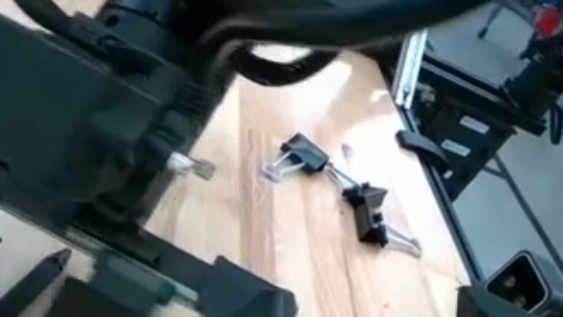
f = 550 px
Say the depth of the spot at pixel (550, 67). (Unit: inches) Approx. 28.9 in.
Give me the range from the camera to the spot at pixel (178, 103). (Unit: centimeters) Approx. 16.6 cm.
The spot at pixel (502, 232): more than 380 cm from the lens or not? No.
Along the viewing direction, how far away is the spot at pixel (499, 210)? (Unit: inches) Approx. 102.8 in.
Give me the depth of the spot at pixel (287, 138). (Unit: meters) Approx. 0.450 m.
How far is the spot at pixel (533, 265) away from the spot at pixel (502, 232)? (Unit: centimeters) Approx. 227.7 cm.
